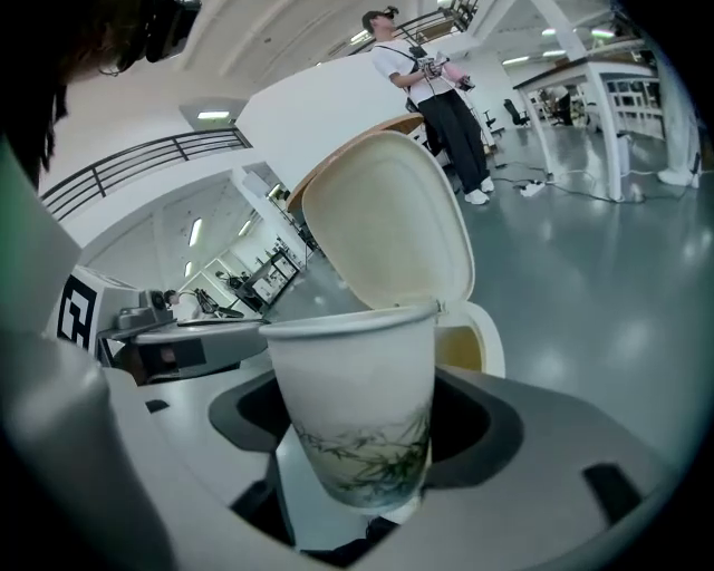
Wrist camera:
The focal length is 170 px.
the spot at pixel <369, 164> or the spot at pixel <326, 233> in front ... The spot at pixel <369, 164>.
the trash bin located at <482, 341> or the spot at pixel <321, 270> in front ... The trash bin located at <482, 341>.
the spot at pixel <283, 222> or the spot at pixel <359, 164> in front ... The spot at pixel <359, 164>.
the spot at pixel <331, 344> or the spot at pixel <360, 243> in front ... The spot at pixel <331, 344>.
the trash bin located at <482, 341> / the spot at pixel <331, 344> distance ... 188 mm.
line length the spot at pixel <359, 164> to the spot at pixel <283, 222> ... 3397 mm.
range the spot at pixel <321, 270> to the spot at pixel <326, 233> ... 2068 mm.
